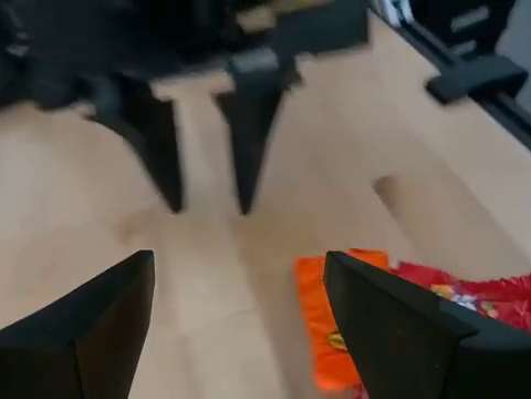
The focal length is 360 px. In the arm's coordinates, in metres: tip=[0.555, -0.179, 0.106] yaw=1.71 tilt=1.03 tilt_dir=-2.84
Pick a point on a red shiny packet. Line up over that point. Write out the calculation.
Red shiny packet: at (517, 299)
Spot straight below the gripper: (287, 357)
Offset right in the image ≈ 0.106 m
Offset up in the image ≈ 0.011 m
Image right, in the arm's axes = (cos(yaw), sin(yaw)) = (cos(1.71), sin(1.71)) = (-0.139, 0.990)
Image up, in the arm's axes = (-sin(yaw), cos(yaw)) = (-0.990, -0.139)
Move = offset right · image right + offset up · image up = 0.106 · (-0.139, 0.990) + 0.011 · (-0.990, -0.139) = (-0.026, 0.103) m
Target = tip + move = (0.555, -0.179) + (-0.026, 0.103) = (0.529, -0.076) m
Length of the move = √((-0.026)² + 0.103²) = 0.106 m
Lined up before moving (within 0.02 m)? 0.106 ≥ 0.02, so no
